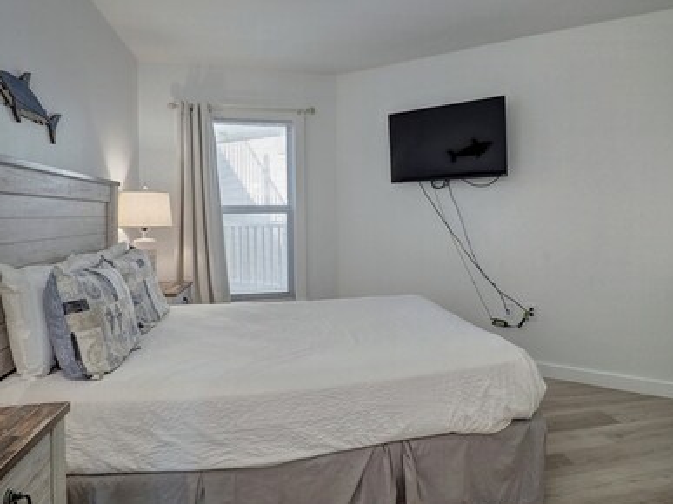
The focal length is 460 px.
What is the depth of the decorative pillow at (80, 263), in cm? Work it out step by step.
Edge pixels: (54, 268), (101, 257)
True size ≈ 19.7 cm
Size in the image = sqrt((101 - 54)^2 + (268 - 257)^2) = 48 px
Distance from the camera = focal length * true size / size in the image = 460 * 19.7 / 48 = 188.8 cm
